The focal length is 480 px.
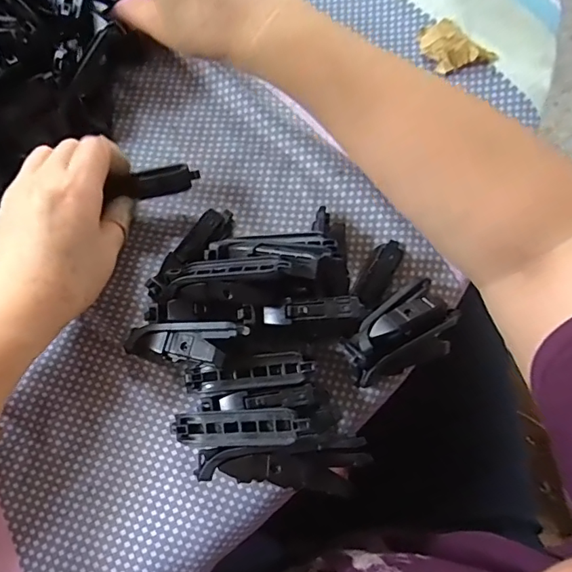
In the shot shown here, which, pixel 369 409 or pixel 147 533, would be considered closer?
pixel 147 533

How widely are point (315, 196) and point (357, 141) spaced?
44 millimetres

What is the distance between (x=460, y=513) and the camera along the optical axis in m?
0.48

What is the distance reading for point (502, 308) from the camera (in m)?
0.31

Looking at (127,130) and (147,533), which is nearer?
(147,533)

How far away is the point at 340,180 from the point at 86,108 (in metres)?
0.17

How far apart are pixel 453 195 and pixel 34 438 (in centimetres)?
27.3

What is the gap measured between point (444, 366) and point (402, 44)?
0.888 feet

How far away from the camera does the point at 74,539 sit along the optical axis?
240mm

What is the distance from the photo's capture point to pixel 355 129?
302 millimetres

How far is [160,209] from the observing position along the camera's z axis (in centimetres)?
31.5

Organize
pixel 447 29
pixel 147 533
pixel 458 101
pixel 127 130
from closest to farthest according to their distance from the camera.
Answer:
pixel 147 533 < pixel 458 101 < pixel 127 130 < pixel 447 29

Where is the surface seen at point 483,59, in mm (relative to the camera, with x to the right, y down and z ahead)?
(130, -153, 381)

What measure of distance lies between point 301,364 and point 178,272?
0.09 m

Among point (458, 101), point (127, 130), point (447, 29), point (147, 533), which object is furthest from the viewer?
point (447, 29)

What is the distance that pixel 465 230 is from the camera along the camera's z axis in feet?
0.97

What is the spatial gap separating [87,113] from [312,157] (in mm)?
152

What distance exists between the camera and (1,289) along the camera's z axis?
0.718ft

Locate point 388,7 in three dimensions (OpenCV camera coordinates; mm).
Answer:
(69, -200, 391)

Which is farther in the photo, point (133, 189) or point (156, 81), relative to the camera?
point (156, 81)

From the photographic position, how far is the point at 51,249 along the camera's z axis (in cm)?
22.6

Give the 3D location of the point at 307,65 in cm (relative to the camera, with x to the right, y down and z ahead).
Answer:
(0.9, -12.2, 28.8)

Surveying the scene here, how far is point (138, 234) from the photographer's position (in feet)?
1.00
